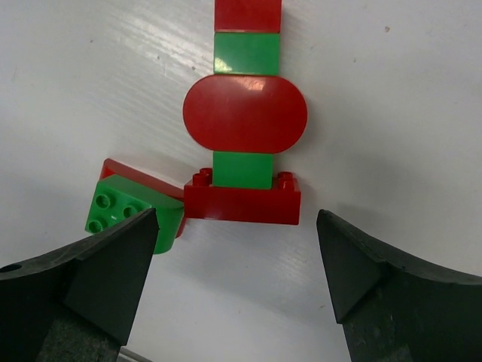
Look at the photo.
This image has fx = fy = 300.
Q: If someone claimed the red oval plate at (x=235, y=113) is smaller than the glossy green brick at (x=235, y=170), would they be in error?
A: yes
Q: If someone wrote a minus sign in front of their answer for the length of the red oval plate at (x=235, y=113) minus the length of the glossy green brick at (x=235, y=170), did they err?
A: yes
